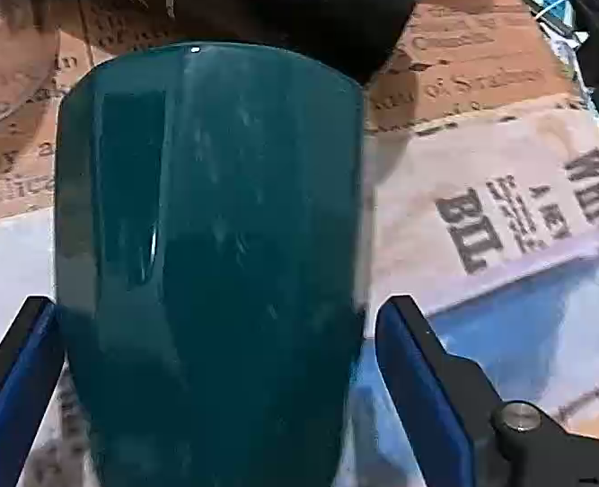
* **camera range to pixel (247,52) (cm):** 9.3
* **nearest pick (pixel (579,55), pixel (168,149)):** pixel (168,149)
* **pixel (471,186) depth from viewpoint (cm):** 19.2
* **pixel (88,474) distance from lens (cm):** 12.7
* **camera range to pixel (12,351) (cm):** 8.8
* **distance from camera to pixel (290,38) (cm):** 15.1
